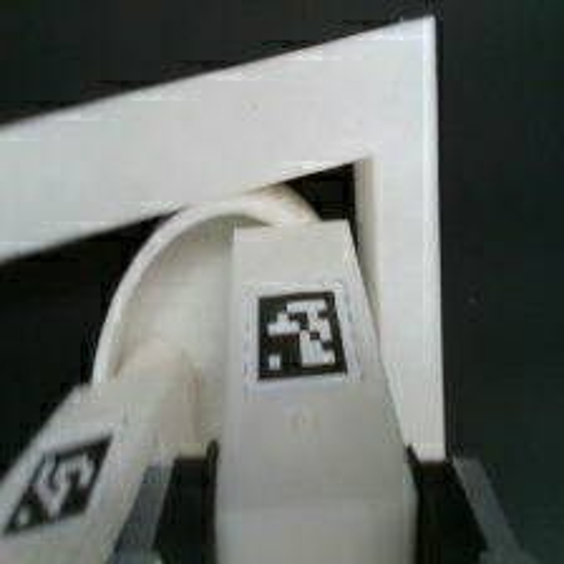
measured depth of the point at <21, 310> ... 6.1 in
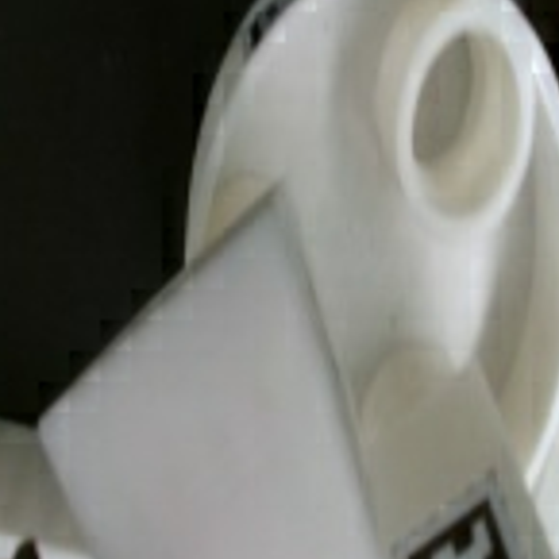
measured depth of the point at <194, 102> ... 6.5 in
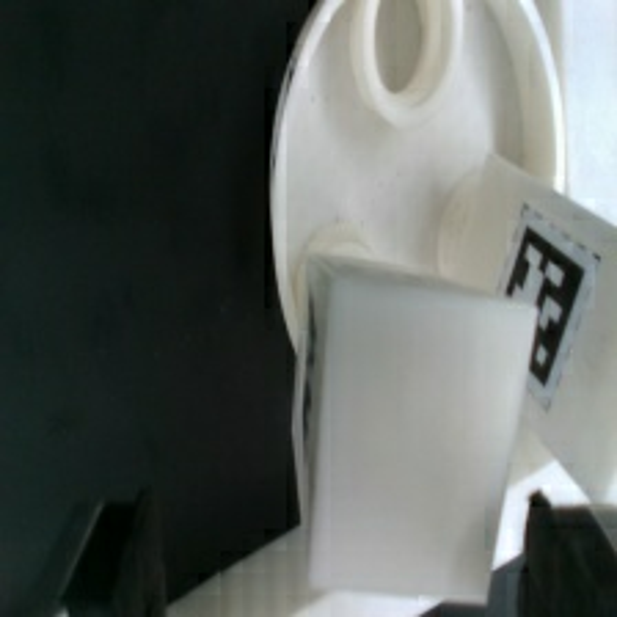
measured depth of the point at <136, 367> ... 6.9 in
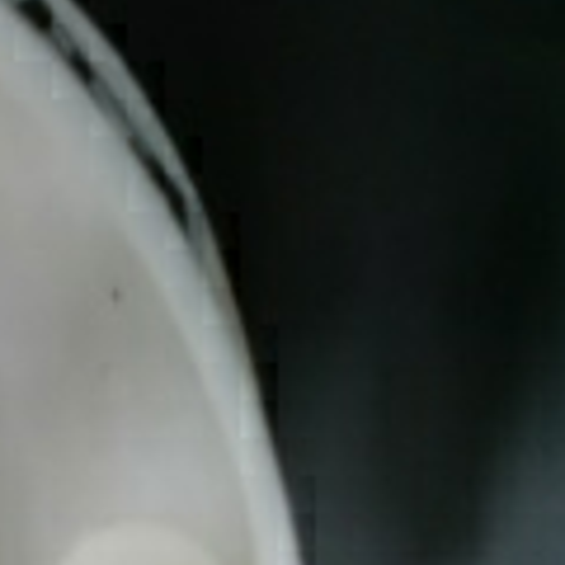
measured depth of the point at <421, 63> ... 3.7 in
